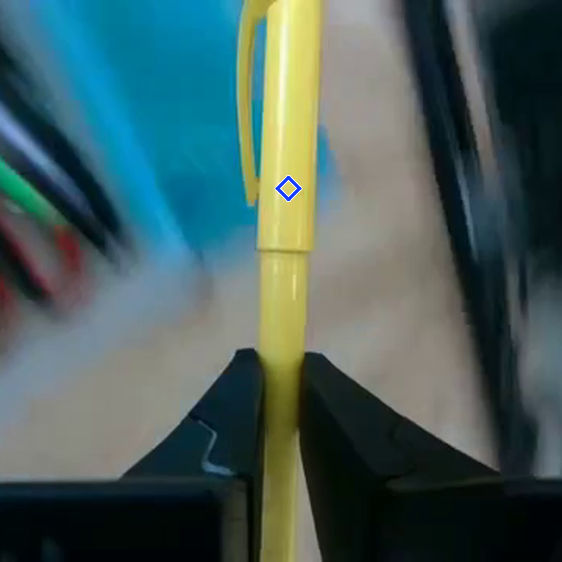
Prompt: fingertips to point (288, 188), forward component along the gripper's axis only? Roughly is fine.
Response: 11 mm

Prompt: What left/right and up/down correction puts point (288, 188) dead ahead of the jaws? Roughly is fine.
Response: 1 mm right / 38 mm up

